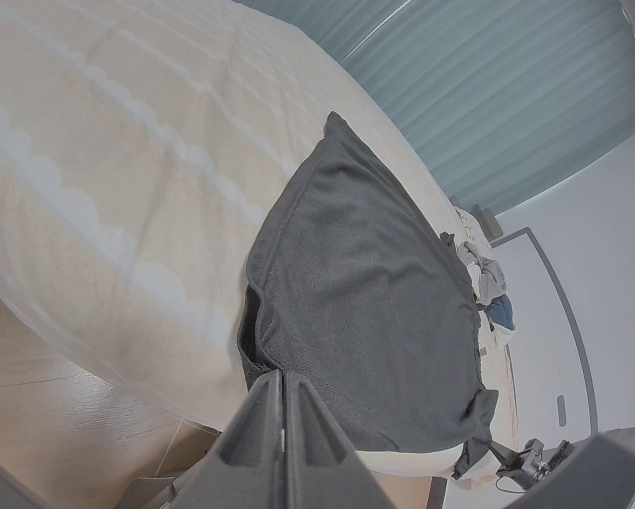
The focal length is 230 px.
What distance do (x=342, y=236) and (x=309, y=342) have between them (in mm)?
101

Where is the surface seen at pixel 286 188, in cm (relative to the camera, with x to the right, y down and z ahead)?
(-2.4, -5.4, 18.3)

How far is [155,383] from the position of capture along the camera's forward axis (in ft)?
0.30

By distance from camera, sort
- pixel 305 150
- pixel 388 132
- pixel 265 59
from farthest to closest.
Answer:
pixel 388 132, pixel 265 59, pixel 305 150

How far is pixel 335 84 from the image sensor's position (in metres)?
0.57

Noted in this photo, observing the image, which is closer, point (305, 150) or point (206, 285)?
point (206, 285)

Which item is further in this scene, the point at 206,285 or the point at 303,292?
the point at 303,292

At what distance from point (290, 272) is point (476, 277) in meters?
0.75

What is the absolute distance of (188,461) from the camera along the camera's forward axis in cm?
31.5

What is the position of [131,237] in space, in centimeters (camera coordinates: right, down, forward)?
(-8.6, -0.9, 8.5)

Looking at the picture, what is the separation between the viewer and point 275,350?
11.3cm

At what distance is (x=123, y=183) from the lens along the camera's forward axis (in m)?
0.09

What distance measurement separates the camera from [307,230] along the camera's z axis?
0.565 feet

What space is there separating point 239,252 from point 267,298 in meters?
0.03

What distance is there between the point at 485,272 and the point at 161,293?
2.844 ft

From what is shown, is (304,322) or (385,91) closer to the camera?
(304,322)

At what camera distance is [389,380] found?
6.98 inches

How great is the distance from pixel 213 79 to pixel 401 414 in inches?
14.36

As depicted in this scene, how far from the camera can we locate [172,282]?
9.4cm

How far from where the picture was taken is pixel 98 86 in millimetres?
86

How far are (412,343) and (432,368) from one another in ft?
0.21

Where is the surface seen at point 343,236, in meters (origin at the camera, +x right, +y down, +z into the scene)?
(0.023, -0.016, 0.203)

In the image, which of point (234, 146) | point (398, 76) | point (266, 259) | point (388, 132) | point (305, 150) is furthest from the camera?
point (398, 76)
